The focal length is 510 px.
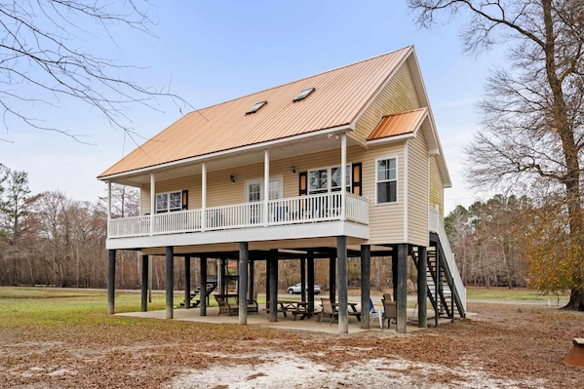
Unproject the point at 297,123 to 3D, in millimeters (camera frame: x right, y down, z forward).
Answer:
(189, -2324, 16704)

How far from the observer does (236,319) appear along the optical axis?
19942 millimetres

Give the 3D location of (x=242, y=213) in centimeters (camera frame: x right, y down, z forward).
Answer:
(-167, 65, 1721)

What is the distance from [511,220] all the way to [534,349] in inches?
125

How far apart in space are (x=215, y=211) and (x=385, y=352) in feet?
28.1

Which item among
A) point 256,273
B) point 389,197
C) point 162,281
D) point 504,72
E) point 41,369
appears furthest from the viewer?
point 162,281

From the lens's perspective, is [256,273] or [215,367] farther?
[256,273]

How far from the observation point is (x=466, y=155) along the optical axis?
27504 mm

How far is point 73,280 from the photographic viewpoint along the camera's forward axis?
6210 centimetres

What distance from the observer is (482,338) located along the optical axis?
14619mm

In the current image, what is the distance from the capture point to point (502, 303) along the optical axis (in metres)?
32.9

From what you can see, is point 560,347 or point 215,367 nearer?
point 215,367

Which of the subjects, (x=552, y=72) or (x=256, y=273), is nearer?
(x=552, y=72)

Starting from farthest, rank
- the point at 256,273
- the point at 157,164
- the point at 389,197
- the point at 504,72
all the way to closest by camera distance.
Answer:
the point at 256,273 → the point at 504,72 → the point at 157,164 → the point at 389,197

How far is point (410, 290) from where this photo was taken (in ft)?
162

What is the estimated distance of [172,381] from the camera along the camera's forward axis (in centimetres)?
826

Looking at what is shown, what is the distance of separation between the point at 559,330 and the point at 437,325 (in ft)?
13.0

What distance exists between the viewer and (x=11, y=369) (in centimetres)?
924

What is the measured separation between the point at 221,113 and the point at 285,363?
15.3 meters

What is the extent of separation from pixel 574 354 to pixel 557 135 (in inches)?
179

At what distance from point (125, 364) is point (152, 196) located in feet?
36.0

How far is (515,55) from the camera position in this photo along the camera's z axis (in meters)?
24.5

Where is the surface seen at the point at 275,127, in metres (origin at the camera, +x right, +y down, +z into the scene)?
(-0.57, -2.29, 17.40)
